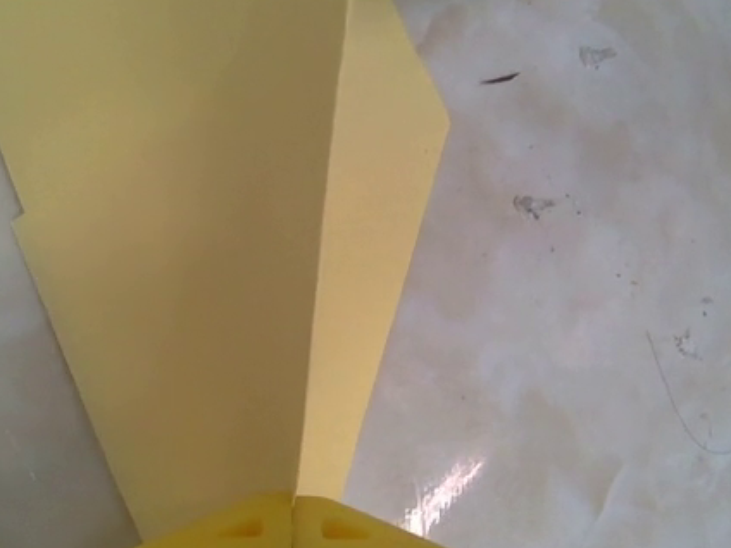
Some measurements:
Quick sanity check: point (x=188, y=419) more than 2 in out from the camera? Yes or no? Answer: yes
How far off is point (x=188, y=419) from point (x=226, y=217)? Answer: approximately 1.5 in
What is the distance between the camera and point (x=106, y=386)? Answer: approximately 4.2 in
